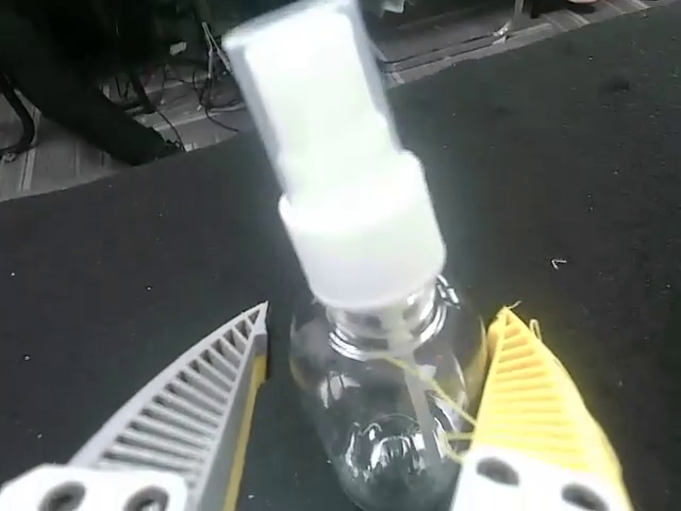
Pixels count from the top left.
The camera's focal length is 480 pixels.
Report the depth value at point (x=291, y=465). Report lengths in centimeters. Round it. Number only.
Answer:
17
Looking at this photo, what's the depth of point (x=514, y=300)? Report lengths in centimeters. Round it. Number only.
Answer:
20
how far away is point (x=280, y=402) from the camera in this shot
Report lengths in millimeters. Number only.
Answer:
187
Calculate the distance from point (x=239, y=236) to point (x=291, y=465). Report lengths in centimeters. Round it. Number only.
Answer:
12
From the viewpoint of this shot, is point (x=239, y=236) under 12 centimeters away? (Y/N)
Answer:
N
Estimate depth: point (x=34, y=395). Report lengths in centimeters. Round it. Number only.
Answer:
21
